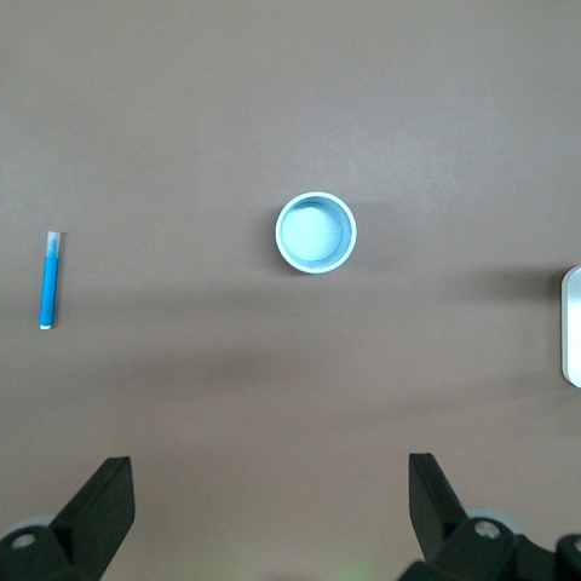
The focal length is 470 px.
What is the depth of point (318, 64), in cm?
58.4
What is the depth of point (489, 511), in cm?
67.1
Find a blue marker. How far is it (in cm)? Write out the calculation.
Position in the image: (53, 236)
Edges: (45, 329), (54, 231)
Apparent size = √((54 − 45)² + (329 − 231)²) = 98 px
Physical size ≈ 13.1 cm
Depth = focal length × physical size / apparent size = 470 × 13.1 / 98 = 62.8 cm
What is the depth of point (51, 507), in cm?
67.4
